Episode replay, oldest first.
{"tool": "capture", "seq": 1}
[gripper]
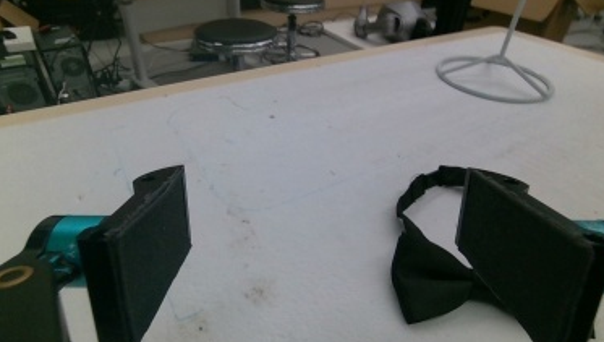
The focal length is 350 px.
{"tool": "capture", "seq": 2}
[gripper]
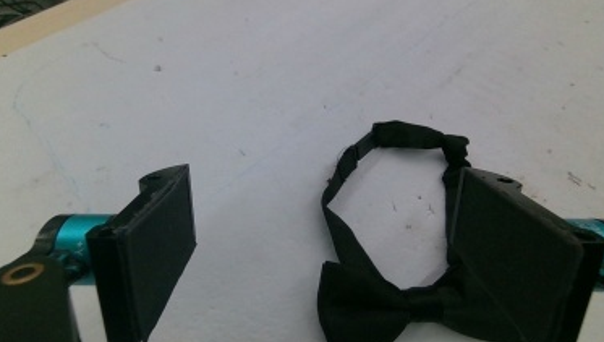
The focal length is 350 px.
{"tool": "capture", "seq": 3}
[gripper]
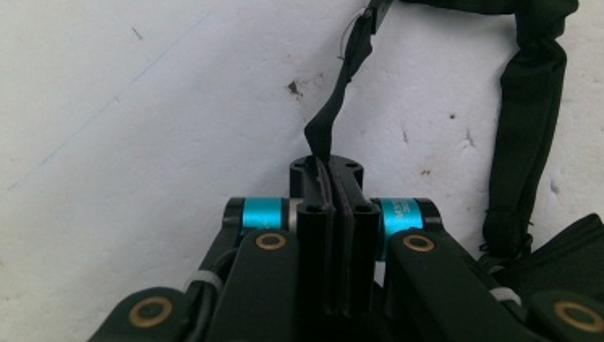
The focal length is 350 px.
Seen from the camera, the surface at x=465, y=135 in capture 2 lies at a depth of 23.1cm.
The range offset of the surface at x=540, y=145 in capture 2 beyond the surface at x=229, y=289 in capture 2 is 5.3cm.
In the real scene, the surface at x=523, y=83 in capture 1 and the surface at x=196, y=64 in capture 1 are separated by 194.2cm, point to point.
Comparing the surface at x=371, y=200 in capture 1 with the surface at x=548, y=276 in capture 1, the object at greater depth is the surface at x=371, y=200 in capture 1.
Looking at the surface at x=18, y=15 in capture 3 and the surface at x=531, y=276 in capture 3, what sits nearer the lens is the surface at x=531, y=276 in capture 3.
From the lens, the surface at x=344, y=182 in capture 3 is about 8.5cm away.
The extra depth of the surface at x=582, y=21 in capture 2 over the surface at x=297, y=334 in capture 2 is 12.9cm.
